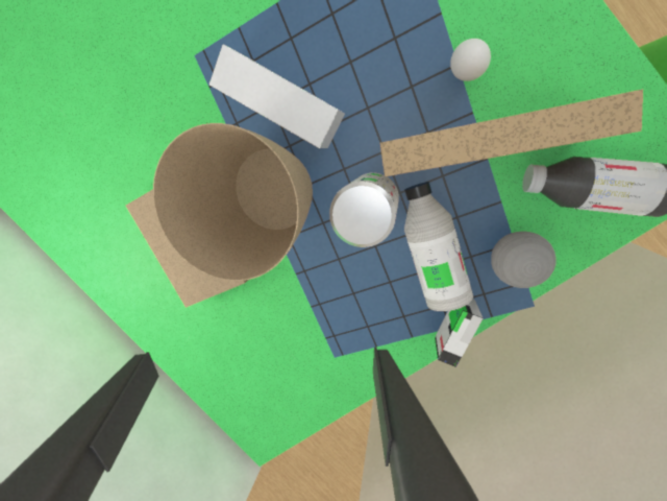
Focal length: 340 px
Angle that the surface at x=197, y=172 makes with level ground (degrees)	80
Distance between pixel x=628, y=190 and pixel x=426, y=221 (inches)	7.7
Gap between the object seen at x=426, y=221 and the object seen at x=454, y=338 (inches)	0.2
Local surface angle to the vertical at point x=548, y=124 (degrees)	90
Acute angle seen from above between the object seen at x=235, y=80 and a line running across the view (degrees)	28
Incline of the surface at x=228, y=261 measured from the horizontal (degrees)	82
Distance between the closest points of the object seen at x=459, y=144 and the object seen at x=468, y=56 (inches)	1.8
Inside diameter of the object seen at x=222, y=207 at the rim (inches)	6.2
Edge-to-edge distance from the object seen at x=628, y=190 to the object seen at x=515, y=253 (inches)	1.4
